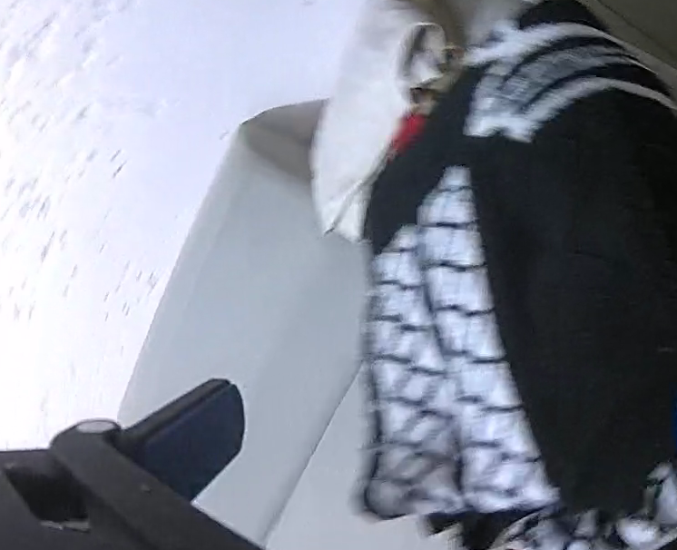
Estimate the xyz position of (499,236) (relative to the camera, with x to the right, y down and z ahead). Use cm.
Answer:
(7.0, -1.7, 29.3)

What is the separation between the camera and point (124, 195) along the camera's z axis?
2.922ft

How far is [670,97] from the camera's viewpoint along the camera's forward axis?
0.259 meters

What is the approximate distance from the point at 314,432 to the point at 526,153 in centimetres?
66.2

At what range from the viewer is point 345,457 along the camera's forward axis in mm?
794

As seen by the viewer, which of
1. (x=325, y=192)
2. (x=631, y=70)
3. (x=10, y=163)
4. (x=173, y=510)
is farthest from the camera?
(x=10, y=163)

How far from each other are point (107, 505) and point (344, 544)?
70.5cm

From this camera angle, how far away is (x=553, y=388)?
0.249 m

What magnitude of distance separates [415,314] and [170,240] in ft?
2.125

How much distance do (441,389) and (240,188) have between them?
0.524m

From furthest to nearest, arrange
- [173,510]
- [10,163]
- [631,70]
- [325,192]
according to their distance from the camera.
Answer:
[10,163], [325,192], [631,70], [173,510]

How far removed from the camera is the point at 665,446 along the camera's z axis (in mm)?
200

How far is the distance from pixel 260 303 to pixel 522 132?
1.901 feet

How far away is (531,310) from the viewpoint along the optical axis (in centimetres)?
26.6

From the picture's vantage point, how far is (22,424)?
1058 millimetres

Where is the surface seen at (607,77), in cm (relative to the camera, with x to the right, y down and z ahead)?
(11.6, -8.7, 27.2)

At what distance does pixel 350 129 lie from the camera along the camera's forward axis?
2.201 feet

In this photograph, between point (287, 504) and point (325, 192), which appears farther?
point (287, 504)

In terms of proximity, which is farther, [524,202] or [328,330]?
[328,330]

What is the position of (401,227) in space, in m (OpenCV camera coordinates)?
(0.036, -0.027, 0.385)

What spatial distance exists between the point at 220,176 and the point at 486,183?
57.8 cm

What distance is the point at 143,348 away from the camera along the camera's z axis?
97.6cm

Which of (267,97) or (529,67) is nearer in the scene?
(529,67)
